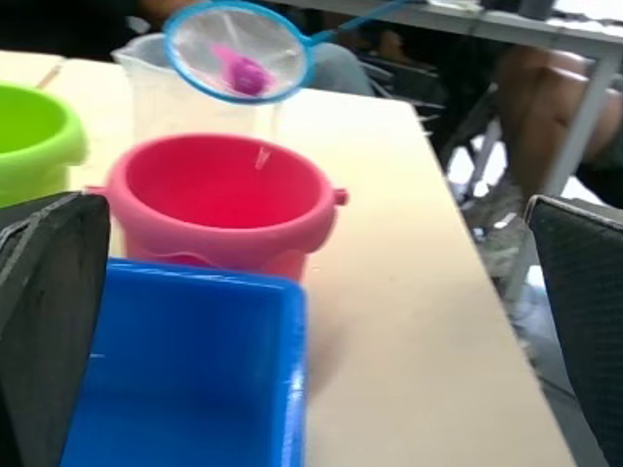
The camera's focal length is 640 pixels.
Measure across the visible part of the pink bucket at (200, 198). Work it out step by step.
Physical size ≈ 11.0 cm
Endpoints: (107, 187), (335, 216)
Size in the image = √((335 − 107)² + (216 − 187)²) = 230 px
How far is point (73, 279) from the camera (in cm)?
8.1
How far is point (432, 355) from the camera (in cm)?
36.5
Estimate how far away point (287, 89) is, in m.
0.355
